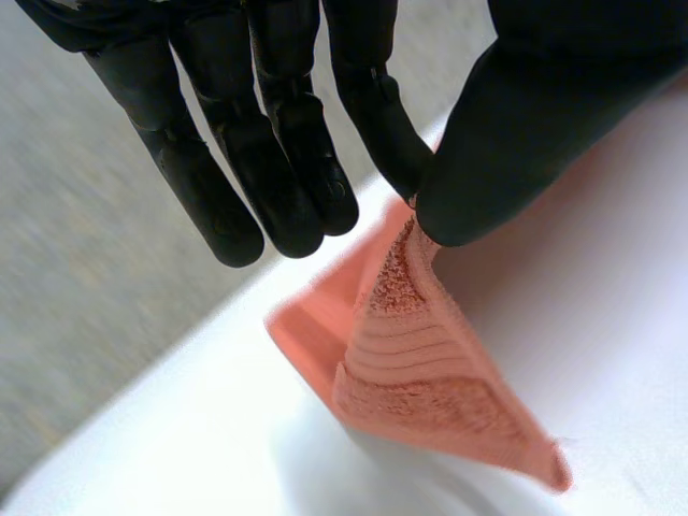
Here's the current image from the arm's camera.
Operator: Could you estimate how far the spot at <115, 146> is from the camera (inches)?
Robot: The camera is 19.8in from the spot at <115, 146>.
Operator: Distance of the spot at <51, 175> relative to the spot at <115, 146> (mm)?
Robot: ~77mm
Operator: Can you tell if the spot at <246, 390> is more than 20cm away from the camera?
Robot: Yep
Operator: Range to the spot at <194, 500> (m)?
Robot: 0.360m or so.
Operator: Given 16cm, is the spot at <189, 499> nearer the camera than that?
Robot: Nope
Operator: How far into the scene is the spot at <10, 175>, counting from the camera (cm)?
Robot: About 46.1cm.
